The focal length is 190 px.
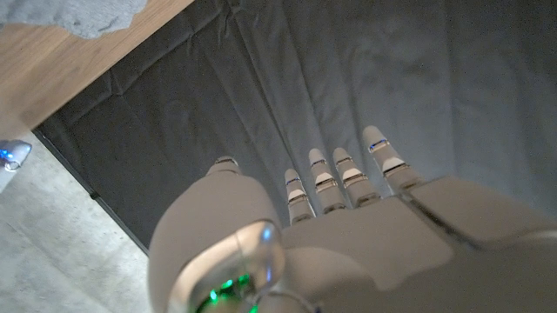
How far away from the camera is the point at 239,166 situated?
1.868 ft

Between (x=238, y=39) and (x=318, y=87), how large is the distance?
0.21 metres

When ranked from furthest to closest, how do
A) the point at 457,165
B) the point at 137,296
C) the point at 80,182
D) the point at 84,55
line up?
the point at 137,296, the point at 80,182, the point at 457,165, the point at 84,55

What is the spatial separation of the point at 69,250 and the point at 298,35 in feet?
3.35

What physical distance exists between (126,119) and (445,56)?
0.82 meters

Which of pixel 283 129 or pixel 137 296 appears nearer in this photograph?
pixel 283 129

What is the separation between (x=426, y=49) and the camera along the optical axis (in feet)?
1.32

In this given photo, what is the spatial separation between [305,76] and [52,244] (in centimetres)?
99.2

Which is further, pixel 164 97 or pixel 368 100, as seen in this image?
pixel 164 97

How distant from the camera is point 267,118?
502mm

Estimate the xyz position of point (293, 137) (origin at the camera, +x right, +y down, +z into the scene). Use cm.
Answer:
(3.9, -6.8, 51.1)

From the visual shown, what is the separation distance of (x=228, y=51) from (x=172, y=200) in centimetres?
48.0

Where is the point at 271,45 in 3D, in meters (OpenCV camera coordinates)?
(-0.016, -0.252, 0.440)

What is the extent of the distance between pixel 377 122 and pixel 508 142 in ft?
0.96

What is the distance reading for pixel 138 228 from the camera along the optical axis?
741mm

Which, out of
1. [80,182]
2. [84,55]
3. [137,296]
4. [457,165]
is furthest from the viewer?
[137,296]

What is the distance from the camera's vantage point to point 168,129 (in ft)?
1.83

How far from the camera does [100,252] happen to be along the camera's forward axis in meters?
0.78

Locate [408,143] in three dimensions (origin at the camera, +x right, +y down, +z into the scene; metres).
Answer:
(0.320, -0.049, 0.475)

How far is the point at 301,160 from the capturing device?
53.3 cm

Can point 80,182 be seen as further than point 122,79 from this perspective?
Yes

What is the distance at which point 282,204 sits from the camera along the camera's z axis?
1.963 ft

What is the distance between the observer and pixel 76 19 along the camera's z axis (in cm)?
28.8
